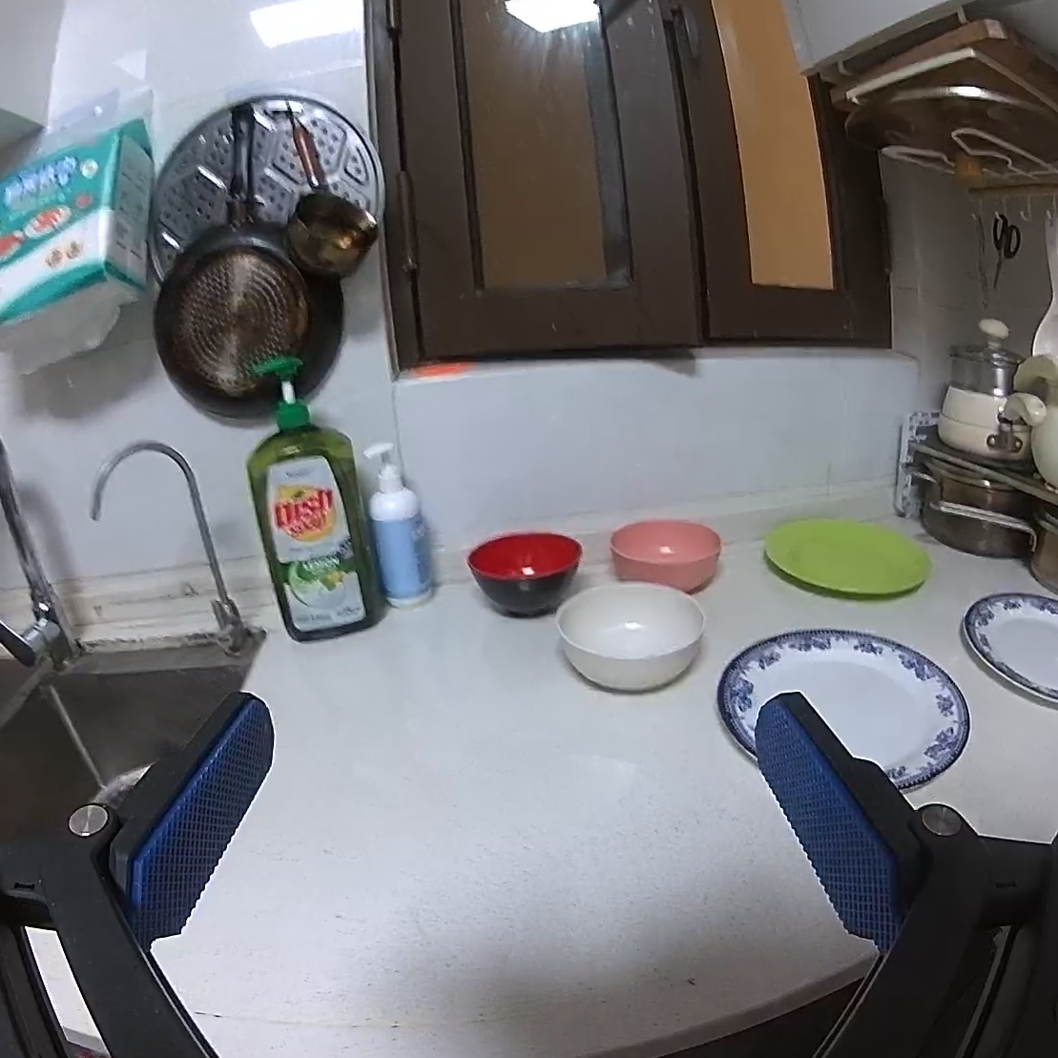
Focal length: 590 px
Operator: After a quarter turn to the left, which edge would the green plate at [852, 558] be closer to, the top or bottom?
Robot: top
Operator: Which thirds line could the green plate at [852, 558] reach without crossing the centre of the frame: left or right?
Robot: right
